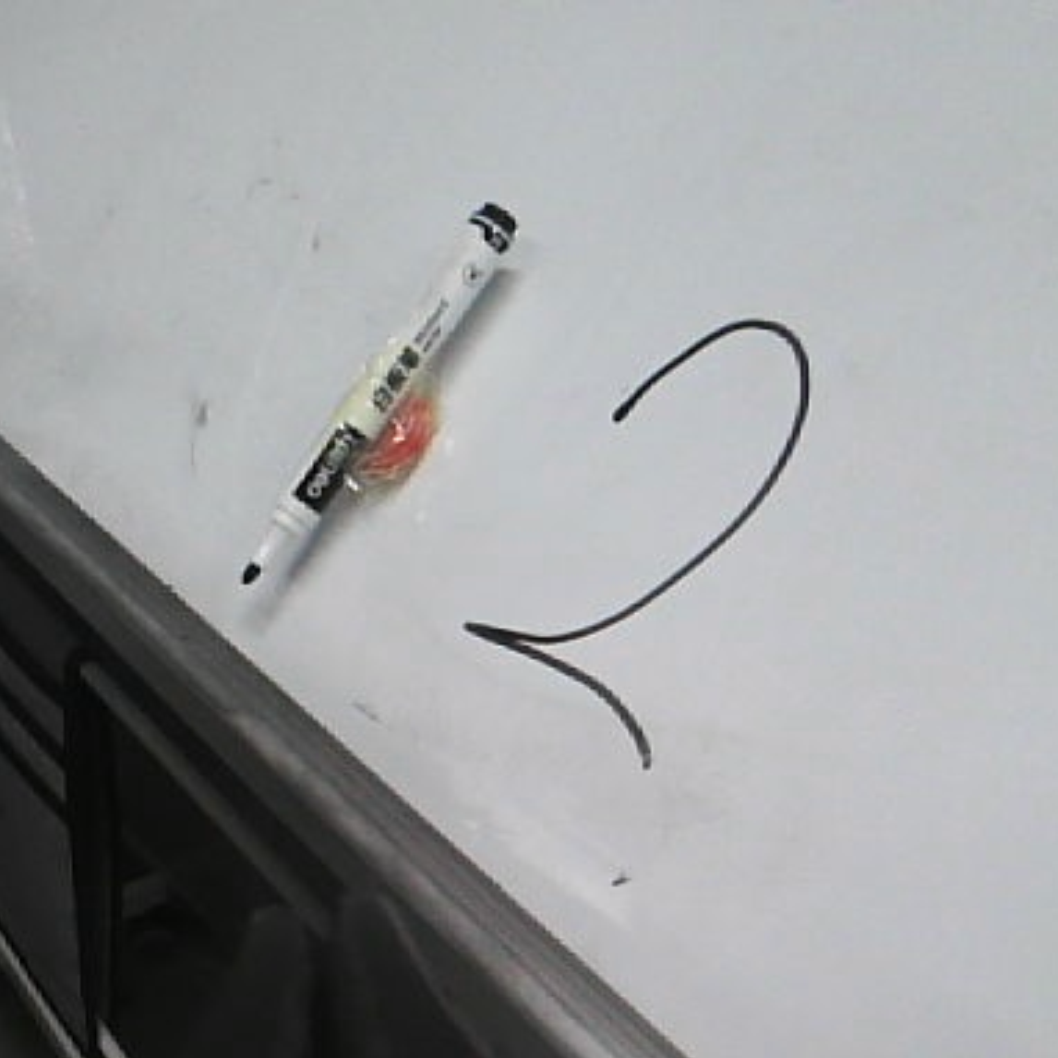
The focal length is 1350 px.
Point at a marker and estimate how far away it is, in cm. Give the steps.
Location: (372, 400)
Opposite edges: (247, 583), (504, 212)
Span in the image = sqrt((504 - 247)**2 + (583 - 212)**2) = 451 px
True span ~ 13.6 cm
Depth = focal length * true span / span in the image = 1350 * 13.6 / 451 = 40.7 cm
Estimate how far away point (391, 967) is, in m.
0.097
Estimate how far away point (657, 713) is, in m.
0.339
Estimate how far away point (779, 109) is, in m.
0.384
